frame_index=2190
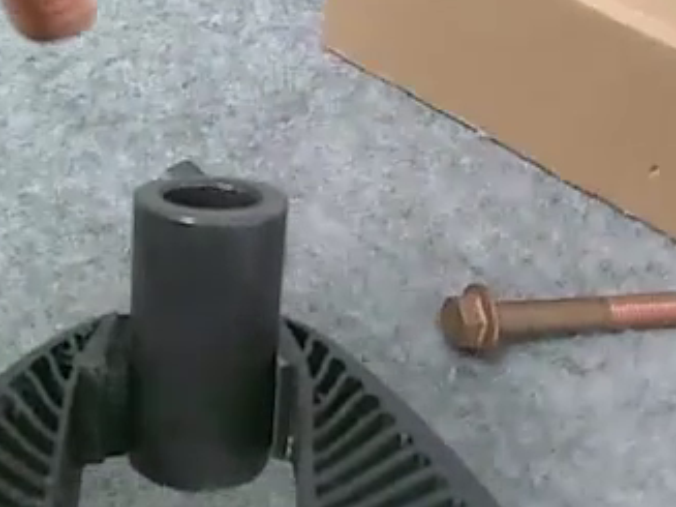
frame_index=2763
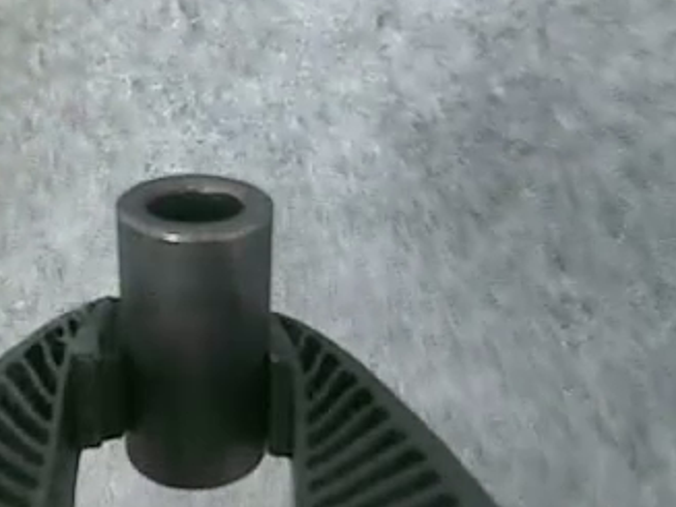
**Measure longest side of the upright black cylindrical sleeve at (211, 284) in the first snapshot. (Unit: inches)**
1.6 inches.

